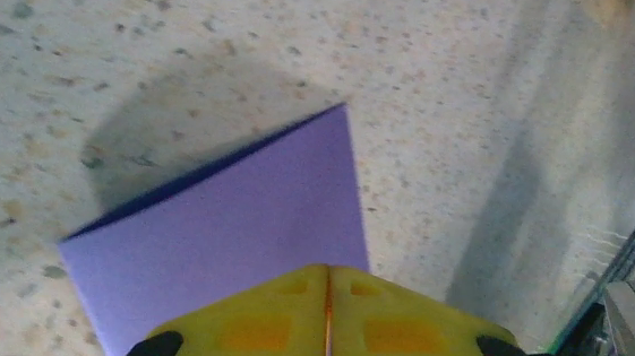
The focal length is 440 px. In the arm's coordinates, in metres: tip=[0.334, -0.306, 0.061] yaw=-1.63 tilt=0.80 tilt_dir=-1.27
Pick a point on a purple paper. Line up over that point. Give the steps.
Purple paper: pixel (275, 213)
Going straight down, the gripper lands at: (215, 220)
Gap right in the picture: about 0.021 m
Gap up in the picture: about -0.004 m
Picture right, in the arm's axes = (cos(yaw), sin(yaw)) = (cos(-1.63), sin(-1.63)) = (-0.059, -0.998)
Picture up, in the arm's axes = (-sin(yaw), cos(yaw)) = (0.998, -0.059)
Move = gap right * picture right + gap up * picture up = 0.021 * (-0.059, -0.998) + (-0.004) * (0.998, -0.059) = (-0.005, -0.021) m
Goal = tip + move = (0.334, -0.306) + (-0.005, -0.021) = (0.329, -0.327) m
Length of the move = sqrt((-0.005)^2 + (-0.021)^2) = 0.022 m
Lined up already (within 0.02 m)? 0.022 >= 0.02, so no
